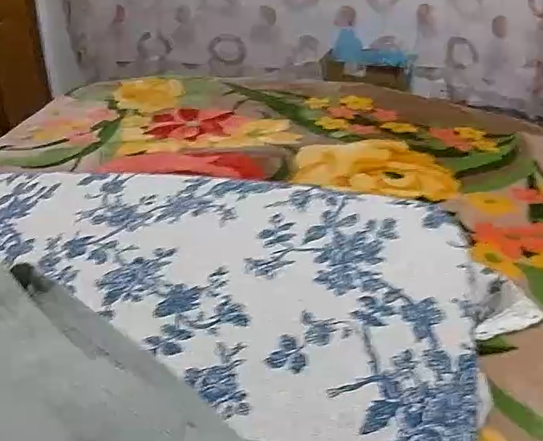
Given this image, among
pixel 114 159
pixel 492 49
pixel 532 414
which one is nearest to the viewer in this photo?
pixel 532 414

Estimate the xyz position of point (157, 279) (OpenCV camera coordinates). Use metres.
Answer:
(-0.053, 0.026, 0.232)

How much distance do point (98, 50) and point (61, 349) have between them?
7.179ft

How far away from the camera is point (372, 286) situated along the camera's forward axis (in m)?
0.224

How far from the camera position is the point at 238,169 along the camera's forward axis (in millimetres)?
850

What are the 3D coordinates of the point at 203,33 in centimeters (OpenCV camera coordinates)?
(-27.6, -77.5, 197.1)

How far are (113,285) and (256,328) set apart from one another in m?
0.073

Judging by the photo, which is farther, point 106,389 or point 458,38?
point 458,38

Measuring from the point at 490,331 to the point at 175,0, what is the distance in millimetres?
1848

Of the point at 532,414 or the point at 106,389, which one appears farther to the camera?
the point at 532,414

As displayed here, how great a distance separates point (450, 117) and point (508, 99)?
86.4 centimetres

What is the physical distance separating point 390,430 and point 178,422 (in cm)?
7.3

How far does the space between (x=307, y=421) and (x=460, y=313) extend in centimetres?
8.6

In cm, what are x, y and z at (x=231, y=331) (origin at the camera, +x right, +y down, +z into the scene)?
(-1.7, 4.5, 20.4)

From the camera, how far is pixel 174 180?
1.009 ft

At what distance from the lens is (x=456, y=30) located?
5.699ft

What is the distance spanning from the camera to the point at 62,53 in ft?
6.967

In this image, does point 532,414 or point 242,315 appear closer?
point 242,315

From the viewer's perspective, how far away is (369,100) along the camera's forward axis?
1179 mm

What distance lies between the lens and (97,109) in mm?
1140

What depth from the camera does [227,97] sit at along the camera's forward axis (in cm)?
117.0

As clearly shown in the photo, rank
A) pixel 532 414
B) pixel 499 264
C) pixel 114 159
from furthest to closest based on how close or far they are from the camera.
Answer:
1. pixel 114 159
2. pixel 499 264
3. pixel 532 414

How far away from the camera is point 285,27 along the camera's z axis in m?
1.895
